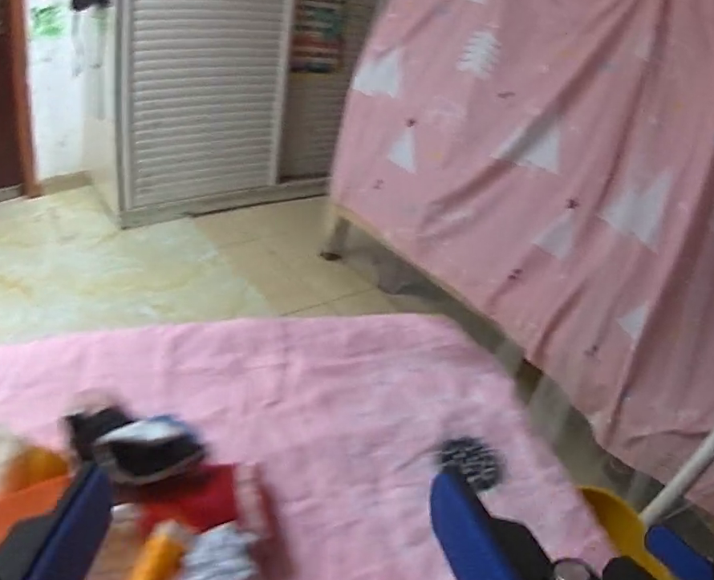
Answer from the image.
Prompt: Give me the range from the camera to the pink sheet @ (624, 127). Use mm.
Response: 1142 mm

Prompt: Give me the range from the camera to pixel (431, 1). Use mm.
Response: 1447 mm

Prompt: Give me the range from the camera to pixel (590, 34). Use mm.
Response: 1137 mm

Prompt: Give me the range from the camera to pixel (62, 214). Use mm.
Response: 1991 mm

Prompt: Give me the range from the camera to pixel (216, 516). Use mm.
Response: 223 mm

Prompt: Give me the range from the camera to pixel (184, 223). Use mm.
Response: 2092 mm

